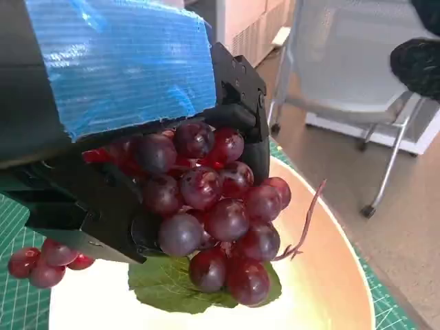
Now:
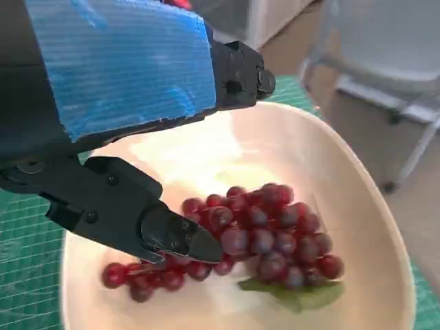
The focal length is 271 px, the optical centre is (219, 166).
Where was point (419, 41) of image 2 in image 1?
[366, 79]
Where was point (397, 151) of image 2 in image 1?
[369, 176]
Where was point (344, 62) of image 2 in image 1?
[306, 100]
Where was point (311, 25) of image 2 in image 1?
[275, 69]
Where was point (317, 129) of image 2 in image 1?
[279, 168]
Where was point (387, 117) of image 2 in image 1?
[355, 145]
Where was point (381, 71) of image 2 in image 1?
[340, 106]
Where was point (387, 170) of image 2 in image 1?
[363, 195]
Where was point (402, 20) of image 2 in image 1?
[349, 63]
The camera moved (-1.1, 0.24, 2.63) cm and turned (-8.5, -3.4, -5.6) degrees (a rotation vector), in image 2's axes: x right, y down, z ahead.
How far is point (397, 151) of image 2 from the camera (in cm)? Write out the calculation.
Match in image 1: (369, 176)
Lens distortion: small
With the camera's turn undone = (369, 176) rotated by (8.5, 3.4, 5.6) degrees = (391, 151)
Shift in x = 391 - 397 = -6 px, too small to triangulate
Estimated depth ≈ 126.7 cm
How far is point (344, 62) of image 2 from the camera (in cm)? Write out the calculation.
Match in image 1: (306, 100)
Lens distortion: small
With the camera's turn undone = (306, 100) rotated by (8.5, 3.4, 5.6) degrees = (337, 64)
Shift in x = 337 - 344 = -7 px, too small to triangulate
Estimated depth ≈ 93.9 cm
